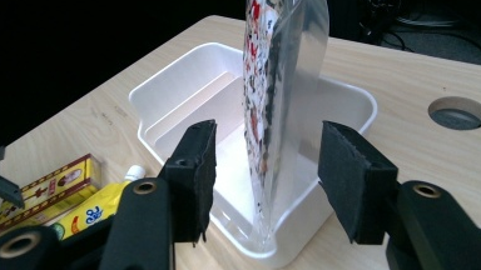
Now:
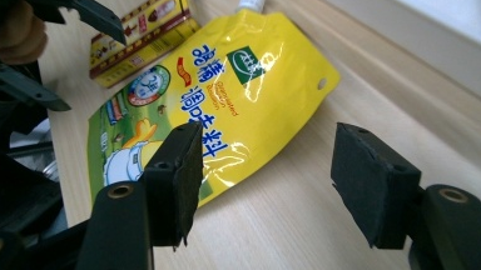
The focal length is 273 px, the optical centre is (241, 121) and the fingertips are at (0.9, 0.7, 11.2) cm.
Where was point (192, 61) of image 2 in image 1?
[84, 220]
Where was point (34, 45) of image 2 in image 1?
out of view
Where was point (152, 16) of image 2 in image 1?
[61, 181]
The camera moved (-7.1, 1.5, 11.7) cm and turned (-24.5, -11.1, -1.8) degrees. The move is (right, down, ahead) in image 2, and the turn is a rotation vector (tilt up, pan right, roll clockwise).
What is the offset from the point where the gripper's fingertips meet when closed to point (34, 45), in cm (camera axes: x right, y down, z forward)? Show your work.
Match in image 1: out of view, so can't triangulate
Depth by eye ≈ 24.1 cm
Right of the camera ≈ -18.5 cm
Down from the camera ≈ -6.8 cm
From the fingertips = (right, down, depth) - fingertips = (-18.5, -6.8, 24.1) - (0.9, 0.7, 11.2) = (-19.4, -7.5, 12.9) cm
Would the fingertips close on that exact spot? no
